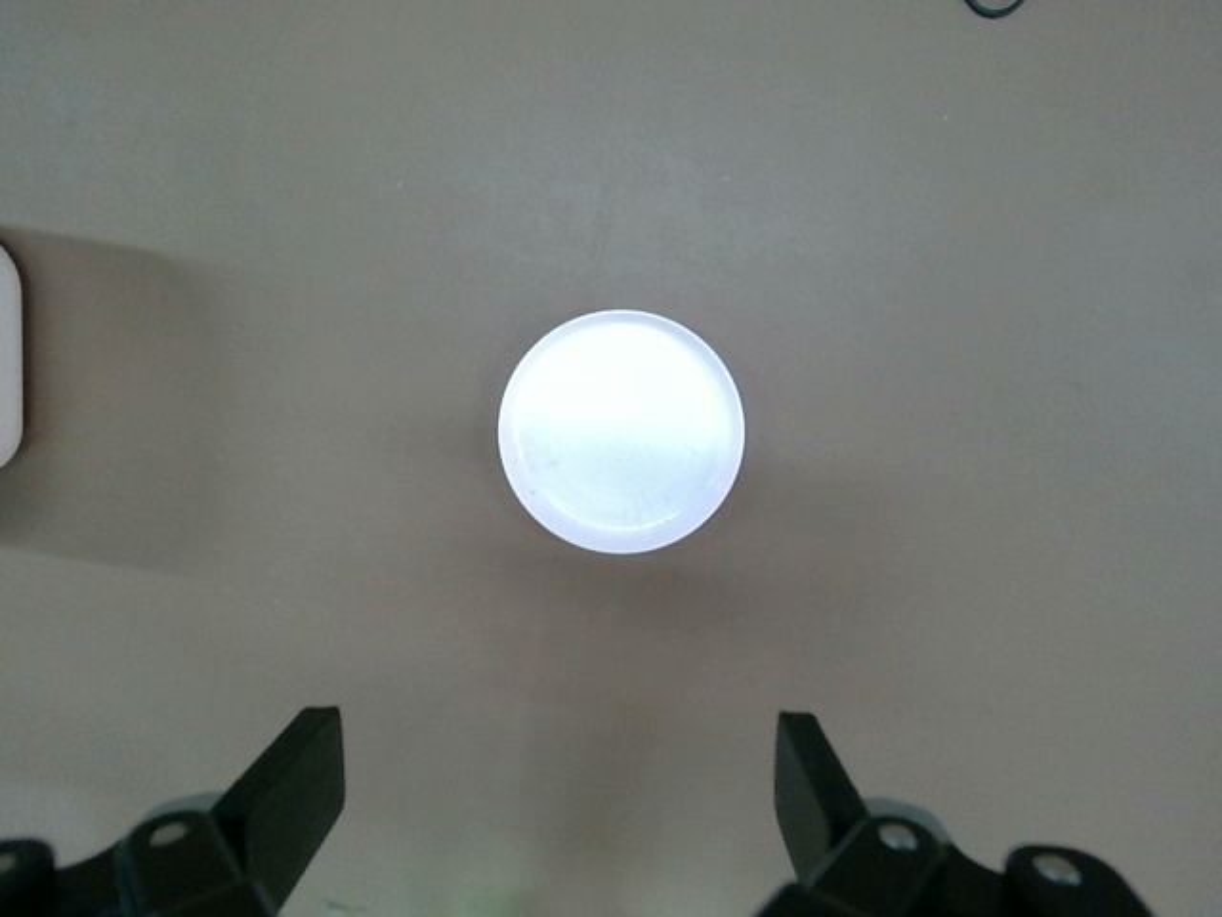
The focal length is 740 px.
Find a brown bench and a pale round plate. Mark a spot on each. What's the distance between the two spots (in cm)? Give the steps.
Brown bench: pixel (993, 287), depth ≈ 54.4 cm
Pale round plate: pixel (621, 432), depth ≈ 57.0 cm
Difference across the image ≈ 29.6 cm
Depth difference = 57.0 − 54.4 = 2.6 cm
Straight-line distance = √(difference across the image² + depth difference²) = √(29.6² + 2.6²) = 29.7 cm
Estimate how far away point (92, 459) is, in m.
0.598
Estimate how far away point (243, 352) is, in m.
0.577
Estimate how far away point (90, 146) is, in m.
0.553
